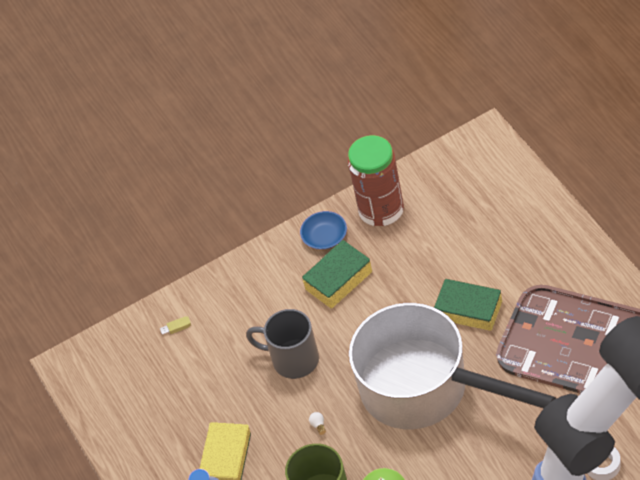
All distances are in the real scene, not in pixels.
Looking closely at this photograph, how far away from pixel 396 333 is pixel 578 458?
67.0 centimetres

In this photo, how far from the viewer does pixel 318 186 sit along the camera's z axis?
4.23m

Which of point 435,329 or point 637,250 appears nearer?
point 435,329

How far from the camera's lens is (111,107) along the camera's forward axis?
4446 millimetres

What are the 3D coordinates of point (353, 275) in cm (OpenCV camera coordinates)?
(5.3, 5.7, 322.6)

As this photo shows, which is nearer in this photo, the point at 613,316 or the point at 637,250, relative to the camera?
the point at 613,316

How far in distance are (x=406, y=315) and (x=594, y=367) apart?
29.8cm

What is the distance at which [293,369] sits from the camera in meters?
3.14

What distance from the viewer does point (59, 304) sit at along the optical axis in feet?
13.58

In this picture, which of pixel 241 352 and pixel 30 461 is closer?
pixel 241 352

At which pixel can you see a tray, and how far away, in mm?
(558, 336), 3135 mm

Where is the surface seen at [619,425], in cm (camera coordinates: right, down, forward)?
(44.7, 27.7, 302.7)

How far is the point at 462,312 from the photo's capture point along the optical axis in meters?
3.15

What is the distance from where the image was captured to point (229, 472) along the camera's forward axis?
3046mm

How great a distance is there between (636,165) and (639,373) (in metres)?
1.75

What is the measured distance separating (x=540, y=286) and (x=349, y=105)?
1249 mm

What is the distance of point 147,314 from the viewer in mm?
3280

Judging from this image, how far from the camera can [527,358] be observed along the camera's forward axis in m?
3.12
